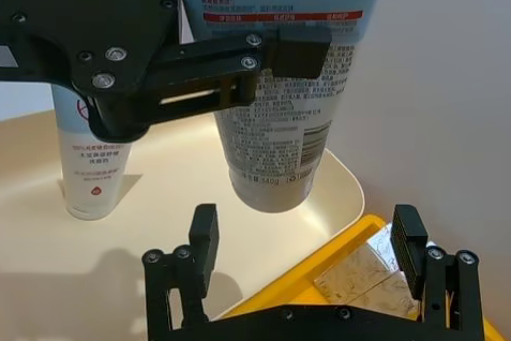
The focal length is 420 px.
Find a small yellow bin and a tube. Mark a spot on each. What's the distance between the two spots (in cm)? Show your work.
Small yellow bin: at (294, 288), depth: about 37.1 cm
Tube: at (93, 163), depth: about 36.0 cm
Offset in the image plane: about 20.5 cm
Depth offset = 37.1 - 36.0 = 1.1 cm
Distance = sqrt(offset in the image plane^2 + depth offset^2) = sqrt(20.5^2 + 1.1^2) = 20.5 cm
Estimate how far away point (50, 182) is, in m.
0.424
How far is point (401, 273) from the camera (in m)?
0.352
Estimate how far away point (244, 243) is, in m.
0.448
